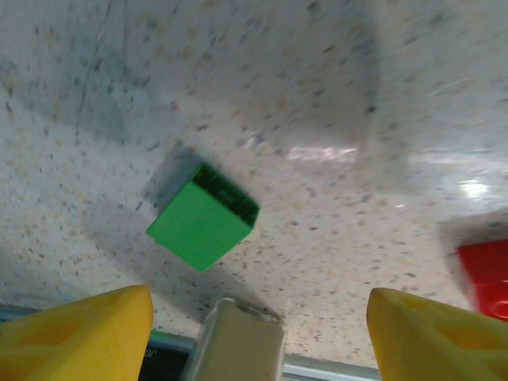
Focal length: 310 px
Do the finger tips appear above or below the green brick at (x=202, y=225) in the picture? Below.
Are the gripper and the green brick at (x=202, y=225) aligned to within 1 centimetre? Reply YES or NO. NO.
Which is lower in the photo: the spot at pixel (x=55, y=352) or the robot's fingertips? The spot at pixel (x=55, y=352).
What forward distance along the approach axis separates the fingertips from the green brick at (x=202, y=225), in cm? 3.7 centimetres.
